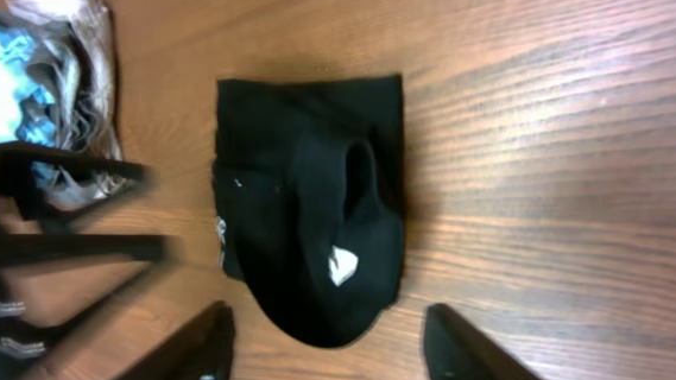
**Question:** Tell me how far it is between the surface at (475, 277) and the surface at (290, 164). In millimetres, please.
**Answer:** About 177 mm.

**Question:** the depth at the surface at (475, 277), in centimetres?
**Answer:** Looks like 31.0 cm.

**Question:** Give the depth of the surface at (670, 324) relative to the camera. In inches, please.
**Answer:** Maybe 9.8 in.

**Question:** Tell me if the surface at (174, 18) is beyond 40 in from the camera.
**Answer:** No.

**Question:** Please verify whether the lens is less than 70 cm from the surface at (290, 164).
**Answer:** Yes.

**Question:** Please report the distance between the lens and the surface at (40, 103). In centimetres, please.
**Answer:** It's roughly 50.9 cm from the lens.

